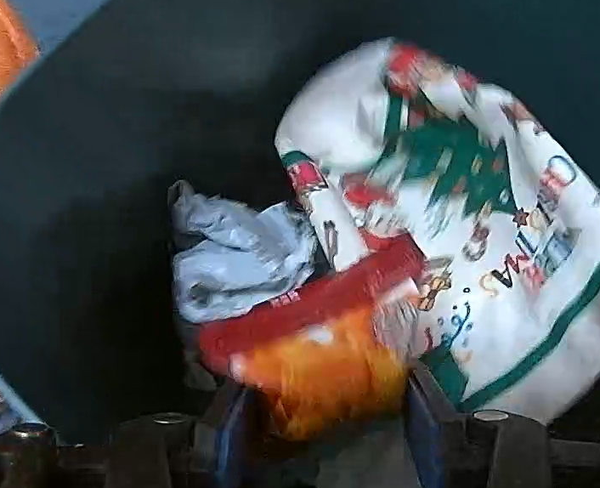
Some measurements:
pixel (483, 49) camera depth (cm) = 26.3
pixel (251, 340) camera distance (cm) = 14.4
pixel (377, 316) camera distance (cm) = 14.7
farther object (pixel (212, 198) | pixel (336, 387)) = pixel (212, 198)
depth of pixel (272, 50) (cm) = 25.1
